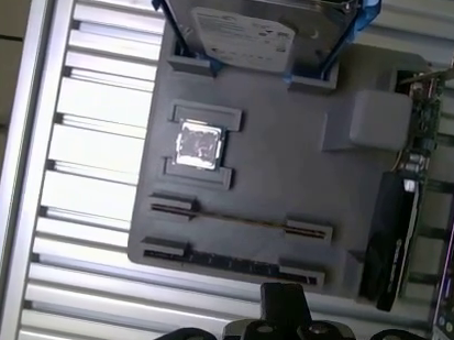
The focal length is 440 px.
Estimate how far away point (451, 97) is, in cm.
35.9
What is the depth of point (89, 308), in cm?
36.0
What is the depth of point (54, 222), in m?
0.36
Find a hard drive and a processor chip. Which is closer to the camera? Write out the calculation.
Hard drive: pixel (246, 12), depth ≈ 22.6 cm
Processor chip: pixel (200, 141), depth ≈ 33.9 cm
Comparison: 22.6 < 33.9
Closer to the camera: hard drive
